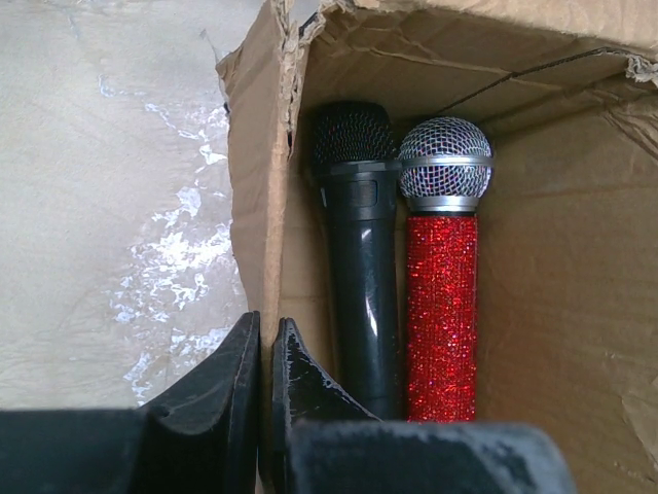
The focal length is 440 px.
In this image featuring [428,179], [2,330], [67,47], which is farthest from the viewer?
[67,47]

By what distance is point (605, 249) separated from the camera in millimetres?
195

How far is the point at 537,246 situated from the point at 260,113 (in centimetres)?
15.7

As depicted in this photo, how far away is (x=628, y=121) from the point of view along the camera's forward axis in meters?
0.184

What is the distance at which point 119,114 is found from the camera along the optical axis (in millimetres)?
300

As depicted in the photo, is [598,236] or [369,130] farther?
[369,130]

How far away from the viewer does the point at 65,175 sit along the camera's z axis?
291 millimetres

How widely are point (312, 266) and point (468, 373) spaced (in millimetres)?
102

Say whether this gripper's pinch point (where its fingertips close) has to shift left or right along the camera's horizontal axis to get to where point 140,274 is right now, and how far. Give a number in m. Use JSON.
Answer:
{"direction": "left", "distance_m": 0.110}

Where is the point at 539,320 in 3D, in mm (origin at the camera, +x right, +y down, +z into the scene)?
(102, 36, 224)

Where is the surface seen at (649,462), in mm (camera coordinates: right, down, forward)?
(121, 82, 177)

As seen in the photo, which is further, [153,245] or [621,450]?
[153,245]

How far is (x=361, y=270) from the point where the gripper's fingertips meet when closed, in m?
0.088

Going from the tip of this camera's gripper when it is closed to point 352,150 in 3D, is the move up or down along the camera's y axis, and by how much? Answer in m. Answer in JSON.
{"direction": "up", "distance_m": 0.072}

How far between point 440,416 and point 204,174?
0.700 feet

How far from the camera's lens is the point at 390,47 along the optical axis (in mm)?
159

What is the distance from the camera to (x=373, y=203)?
0.222 metres

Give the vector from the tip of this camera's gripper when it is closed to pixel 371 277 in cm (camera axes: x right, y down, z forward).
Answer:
(4.0, -1.0, 8.0)

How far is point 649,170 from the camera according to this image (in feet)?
0.587

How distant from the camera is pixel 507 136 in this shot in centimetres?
23.9

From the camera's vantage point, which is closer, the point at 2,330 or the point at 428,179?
the point at 428,179

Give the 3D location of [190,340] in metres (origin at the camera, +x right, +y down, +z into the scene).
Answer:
(-0.095, 0.063, 0.296)

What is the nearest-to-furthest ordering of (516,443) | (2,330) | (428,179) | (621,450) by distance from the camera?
(516,443) → (621,450) → (428,179) → (2,330)

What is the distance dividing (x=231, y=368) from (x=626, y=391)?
0.169 m

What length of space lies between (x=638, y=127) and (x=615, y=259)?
53 millimetres

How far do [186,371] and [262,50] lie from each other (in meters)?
0.228

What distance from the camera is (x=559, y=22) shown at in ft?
0.487
